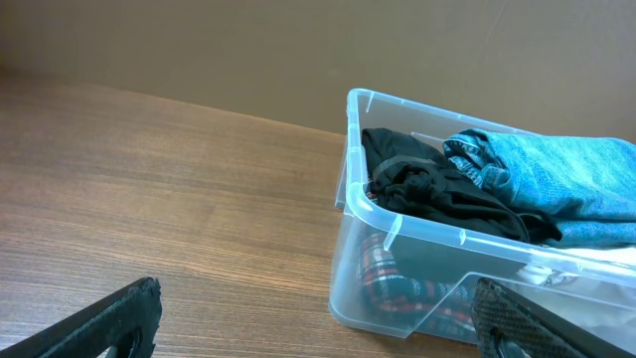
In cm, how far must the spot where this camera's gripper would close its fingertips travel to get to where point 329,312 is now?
21.3

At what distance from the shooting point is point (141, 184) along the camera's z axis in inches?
15.04

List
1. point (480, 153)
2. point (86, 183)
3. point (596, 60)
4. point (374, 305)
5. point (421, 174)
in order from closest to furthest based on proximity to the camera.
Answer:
point (374, 305) → point (421, 174) → point (480, 153) → point (86, 183) → point (596, 60)

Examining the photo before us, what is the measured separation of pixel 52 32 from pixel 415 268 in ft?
2.214

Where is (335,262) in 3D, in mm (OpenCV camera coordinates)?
(16, 81, 320)

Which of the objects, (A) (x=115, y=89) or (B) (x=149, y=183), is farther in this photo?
(A) (x=115, y=89)

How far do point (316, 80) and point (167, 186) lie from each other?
315mm

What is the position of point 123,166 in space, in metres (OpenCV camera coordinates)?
(-0.245, -0.017, 0.402)

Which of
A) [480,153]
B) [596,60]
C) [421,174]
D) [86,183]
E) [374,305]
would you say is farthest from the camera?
[596,60]

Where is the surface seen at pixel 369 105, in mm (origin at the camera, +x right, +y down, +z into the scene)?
(66, -98, 427)

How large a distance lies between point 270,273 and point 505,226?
21.0 cm

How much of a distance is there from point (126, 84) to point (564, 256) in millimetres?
669

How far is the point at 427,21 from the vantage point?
516 millimetres

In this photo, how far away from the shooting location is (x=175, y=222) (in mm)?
343

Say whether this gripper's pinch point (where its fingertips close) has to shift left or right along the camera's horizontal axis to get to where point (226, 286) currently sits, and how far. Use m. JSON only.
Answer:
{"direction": "left", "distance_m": 0.083}

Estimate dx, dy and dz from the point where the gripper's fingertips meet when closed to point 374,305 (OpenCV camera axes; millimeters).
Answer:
(44, 66, 160)

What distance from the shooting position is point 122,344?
0.082 metres

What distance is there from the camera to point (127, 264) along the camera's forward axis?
28.7 cm

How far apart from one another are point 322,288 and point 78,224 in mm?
247

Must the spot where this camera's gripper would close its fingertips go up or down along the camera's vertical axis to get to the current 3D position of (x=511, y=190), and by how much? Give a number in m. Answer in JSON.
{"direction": "up", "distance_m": 0.025}

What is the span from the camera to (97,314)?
70 millimetres

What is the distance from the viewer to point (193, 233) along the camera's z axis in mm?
335

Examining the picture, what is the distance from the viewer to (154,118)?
522 millimetres

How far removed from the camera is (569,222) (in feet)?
0.927

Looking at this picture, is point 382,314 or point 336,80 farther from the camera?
point 336,80

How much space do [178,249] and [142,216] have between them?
0.207ft

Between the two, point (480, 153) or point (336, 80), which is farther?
point (336, 80)
